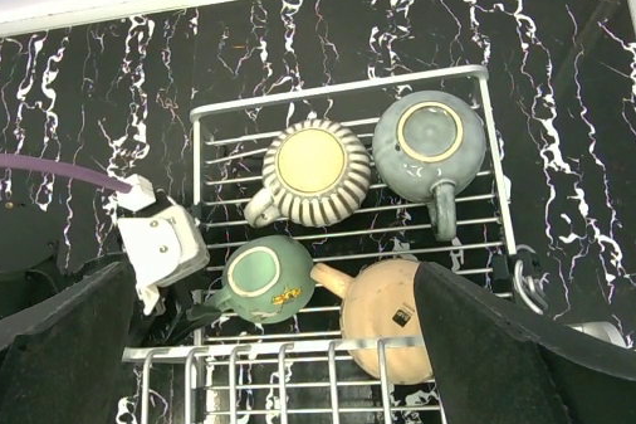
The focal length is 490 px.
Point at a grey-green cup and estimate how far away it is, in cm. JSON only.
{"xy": [427, 141], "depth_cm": 40.8}
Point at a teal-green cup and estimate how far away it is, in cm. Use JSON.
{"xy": [265, 278], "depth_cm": 43.0}
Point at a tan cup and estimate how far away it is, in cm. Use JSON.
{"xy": [387, 311], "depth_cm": 37.9}
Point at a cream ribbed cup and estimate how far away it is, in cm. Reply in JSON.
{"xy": [314, 166], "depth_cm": 43.5}
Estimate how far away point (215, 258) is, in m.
0.56
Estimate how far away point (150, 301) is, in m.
0.33
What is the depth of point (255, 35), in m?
0.63
